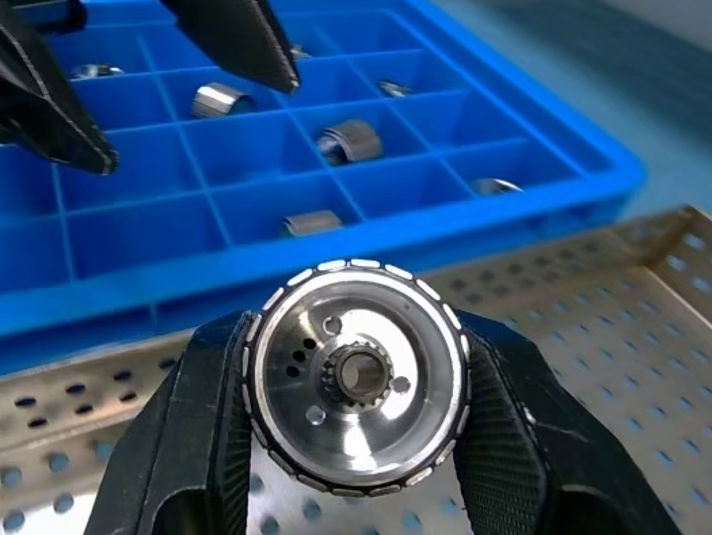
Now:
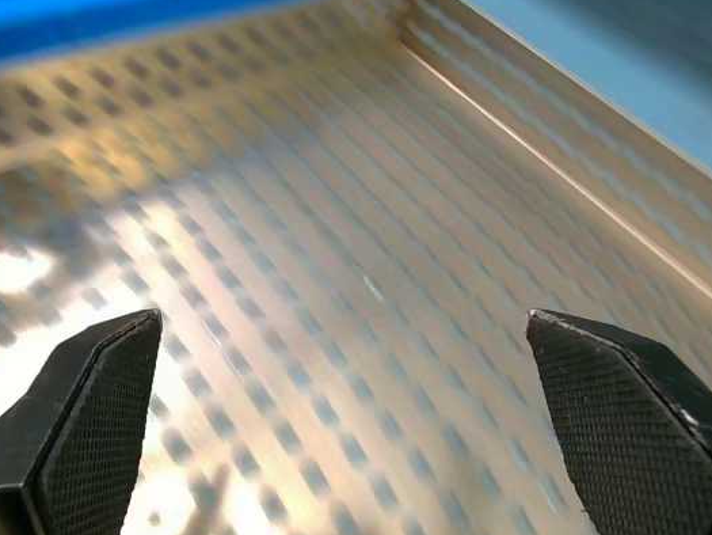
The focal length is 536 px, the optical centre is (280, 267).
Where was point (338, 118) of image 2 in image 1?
[590, 363]
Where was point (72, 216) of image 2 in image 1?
hidden
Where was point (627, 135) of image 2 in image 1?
out of view
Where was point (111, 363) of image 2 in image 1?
on the gripper
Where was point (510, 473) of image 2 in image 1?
out of view
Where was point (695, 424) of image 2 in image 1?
on the gripper
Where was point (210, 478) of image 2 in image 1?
out of view
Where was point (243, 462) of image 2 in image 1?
out of view
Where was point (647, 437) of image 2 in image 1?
on the gripper
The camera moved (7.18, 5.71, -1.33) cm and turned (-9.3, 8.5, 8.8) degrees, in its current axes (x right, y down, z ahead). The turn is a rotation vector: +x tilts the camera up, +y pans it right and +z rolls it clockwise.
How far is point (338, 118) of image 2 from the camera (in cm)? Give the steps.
In image 1: (590, 363)
Lens distortion: small
Without the rotation = (590, 363) rotated by (9.3, -8.5, -8.8) degrees = (493, 233)
Shift in x = 493 - 338 = 155 px
Pixels from centre = 493 - 280 = 213 px
Depth = (focal length * move right - pixels from centre * move ahead) / shift = (536 * 7.18 - 213 * (-1.33)) / 155 = (3848.48 - (-283.29)) / 155 = 4131.77 / 155 = 26.7 cm
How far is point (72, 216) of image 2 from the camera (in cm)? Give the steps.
In image 1: hidden, so can't triangulate
Estimated depth: about 20.6 cm
